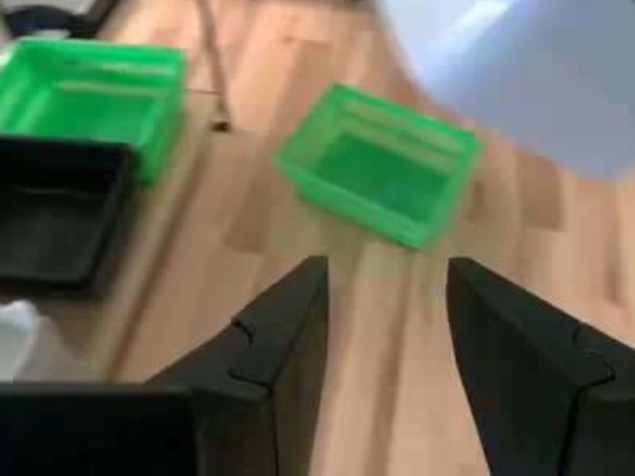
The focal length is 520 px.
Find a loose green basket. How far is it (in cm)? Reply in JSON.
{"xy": [379, 161], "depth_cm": 51.4}
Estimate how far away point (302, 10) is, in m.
0.654
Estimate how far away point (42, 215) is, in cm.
45.9
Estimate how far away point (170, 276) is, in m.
0.440
